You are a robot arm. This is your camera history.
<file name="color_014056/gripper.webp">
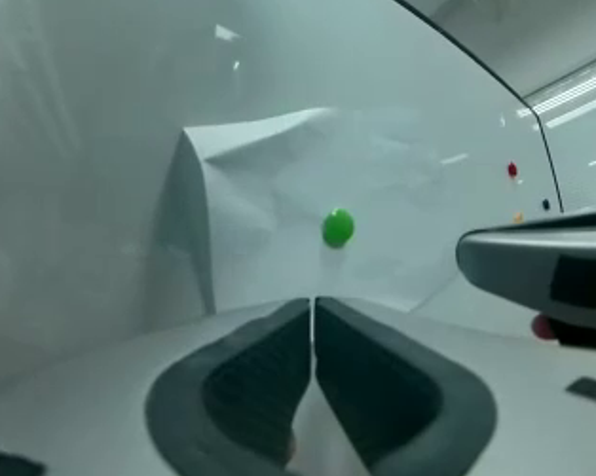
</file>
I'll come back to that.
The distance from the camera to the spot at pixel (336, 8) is 11.1 in.
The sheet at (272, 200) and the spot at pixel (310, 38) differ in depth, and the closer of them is the sheet at (272, 200).
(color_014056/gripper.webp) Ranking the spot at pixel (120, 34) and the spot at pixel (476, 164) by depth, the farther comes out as the spot at pixel (476, 164).
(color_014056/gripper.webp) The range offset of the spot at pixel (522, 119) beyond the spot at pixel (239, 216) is 15.3 in.
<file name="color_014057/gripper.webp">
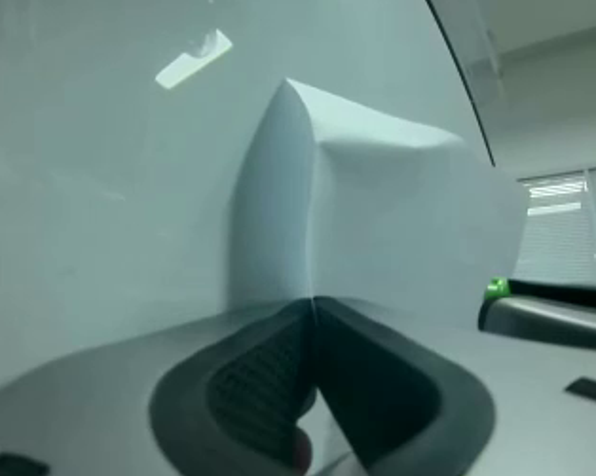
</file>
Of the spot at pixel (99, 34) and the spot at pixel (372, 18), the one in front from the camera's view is the spot at pixel (99, 34).
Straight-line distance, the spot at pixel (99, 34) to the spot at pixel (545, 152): 87.8 in.
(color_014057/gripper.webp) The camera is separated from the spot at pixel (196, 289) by 3.3 in.
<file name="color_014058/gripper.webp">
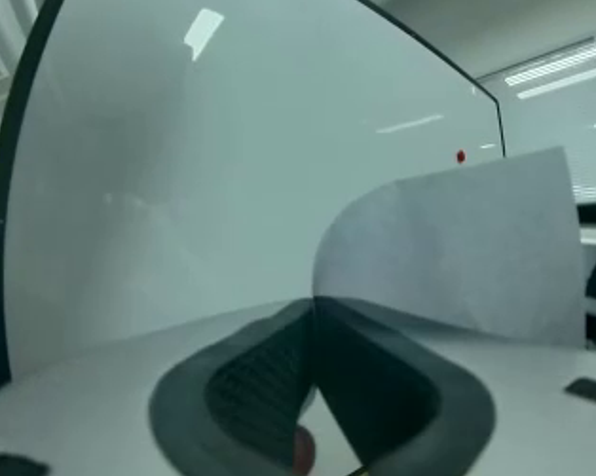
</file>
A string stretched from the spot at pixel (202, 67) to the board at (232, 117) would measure 2.7 in.
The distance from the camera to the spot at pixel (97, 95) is 8.7 in.
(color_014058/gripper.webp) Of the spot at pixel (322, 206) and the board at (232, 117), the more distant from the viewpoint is the spot at pixel (322, 206).
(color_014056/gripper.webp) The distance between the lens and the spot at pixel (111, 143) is 6.4 in.
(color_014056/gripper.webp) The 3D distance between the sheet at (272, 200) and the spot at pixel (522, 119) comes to 29.5 in.
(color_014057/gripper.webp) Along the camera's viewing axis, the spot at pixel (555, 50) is 52.8 in out.
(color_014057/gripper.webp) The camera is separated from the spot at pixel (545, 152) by 57.3 in.
